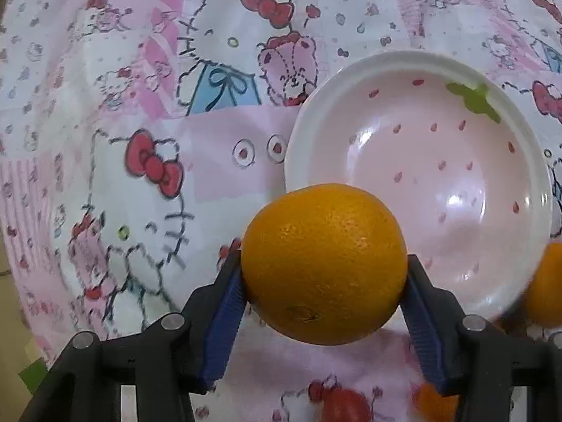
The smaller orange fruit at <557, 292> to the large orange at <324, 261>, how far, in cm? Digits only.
19
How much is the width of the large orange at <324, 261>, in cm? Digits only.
5
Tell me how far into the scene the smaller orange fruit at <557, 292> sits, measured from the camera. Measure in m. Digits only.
0.17
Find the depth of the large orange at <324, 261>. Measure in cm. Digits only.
9
